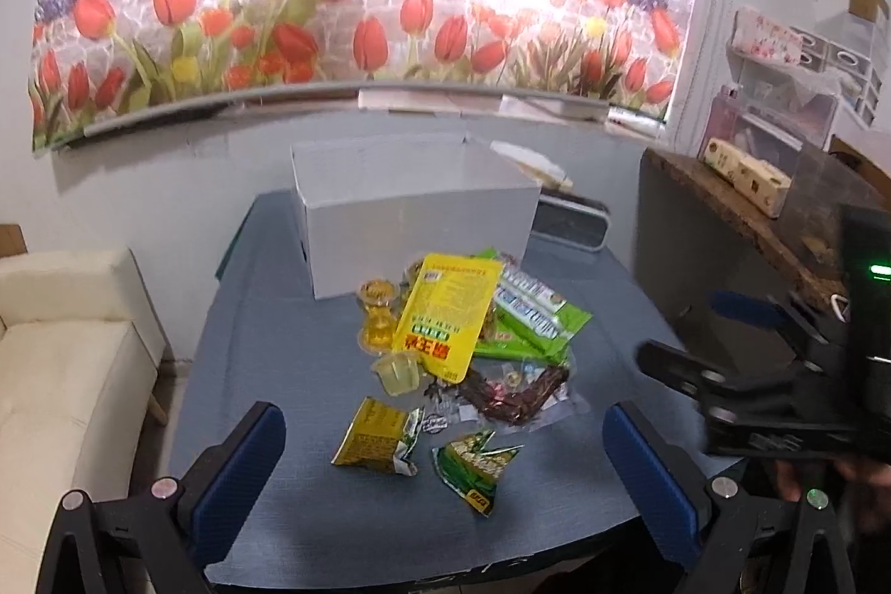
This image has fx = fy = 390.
1. What's the depth of the large yellow packet located at (452, 292) in this frame?
Roughly 14.8 inches from the viewpoint.
2. Which is farther away in this picture, the green pouch located at (469, 468) or the white box located at (382, 202)?
The white box, I'd say.
3. Longest side of the large yellow packet located at (452, 292) — how long?
I'd put the large yellow packet located at (452, 292) at 4.7 inches.
